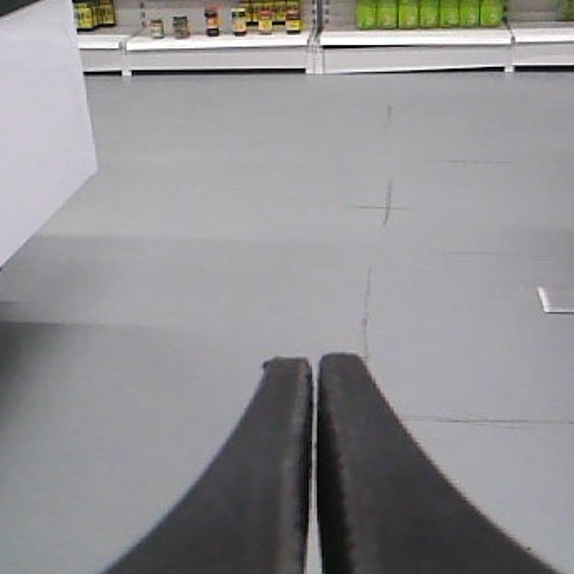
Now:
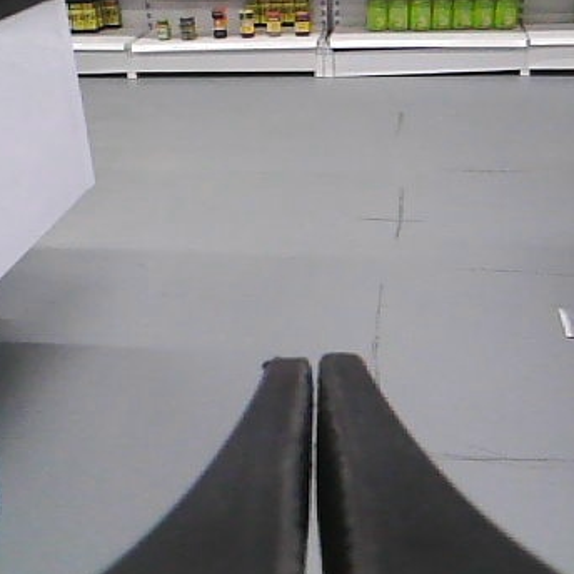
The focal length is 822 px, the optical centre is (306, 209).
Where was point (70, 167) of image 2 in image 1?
[75, 154]
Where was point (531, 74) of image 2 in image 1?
[515, 70]
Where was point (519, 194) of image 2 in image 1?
[503, 183]
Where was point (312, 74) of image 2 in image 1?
[303, 71]
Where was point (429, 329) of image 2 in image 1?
[416, 307]
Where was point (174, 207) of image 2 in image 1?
[171, 197]
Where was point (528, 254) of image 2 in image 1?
[510, 238]
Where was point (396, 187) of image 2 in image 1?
[384, 177]
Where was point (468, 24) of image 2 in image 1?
[454, 22]
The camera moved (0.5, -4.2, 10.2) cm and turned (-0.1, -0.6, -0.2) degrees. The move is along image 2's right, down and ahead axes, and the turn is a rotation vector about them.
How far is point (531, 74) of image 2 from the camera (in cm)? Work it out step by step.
In image 1: (515, 70)
Lens distortion: small
Without the rotation = (515, 70) rotated by (0.1, 0.6, 0.2) degrees = (525, 69)
Shift in x = 525 - 531 = -6 px, too small to triangulate
Depth ~ 373.3 cm
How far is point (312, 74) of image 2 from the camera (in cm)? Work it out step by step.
In image 1: (303, 71)
Lens distortion: small
Without the rotation = (303, 71) rotated by (0.1, 0.6, 0.2) degrees = (312, 70)
Shift in y = 70 - 74 = -4 px, too small to triangulate
Depth ~ 389.2 cm
